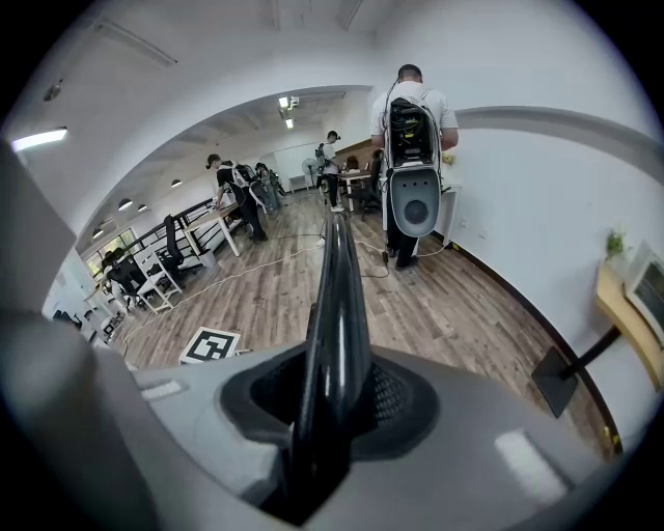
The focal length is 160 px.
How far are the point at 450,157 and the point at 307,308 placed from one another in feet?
7.182

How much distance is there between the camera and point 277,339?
3.706 ft

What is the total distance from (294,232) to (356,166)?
301.2 centimetres

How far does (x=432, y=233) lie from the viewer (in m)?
2.009

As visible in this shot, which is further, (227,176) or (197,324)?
(227,176)

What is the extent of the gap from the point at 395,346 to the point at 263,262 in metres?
1.960

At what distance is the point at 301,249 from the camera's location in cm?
228.5

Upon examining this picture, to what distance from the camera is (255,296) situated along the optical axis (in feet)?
5.227

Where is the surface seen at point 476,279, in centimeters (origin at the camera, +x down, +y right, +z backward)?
(14.1, 142.7, -122.7)

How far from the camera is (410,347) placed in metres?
0.913

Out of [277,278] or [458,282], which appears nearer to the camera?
[458,282]

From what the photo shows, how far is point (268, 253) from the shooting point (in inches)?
92.99

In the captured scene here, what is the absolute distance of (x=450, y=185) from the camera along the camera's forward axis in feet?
4.300

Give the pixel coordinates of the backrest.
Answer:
(337, 271)

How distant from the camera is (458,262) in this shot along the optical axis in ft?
4.829

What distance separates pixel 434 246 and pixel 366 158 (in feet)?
9.724

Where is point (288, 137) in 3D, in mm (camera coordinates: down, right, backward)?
(-4731, -1624, -4718)

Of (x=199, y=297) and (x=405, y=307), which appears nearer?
(x=405, y=307)
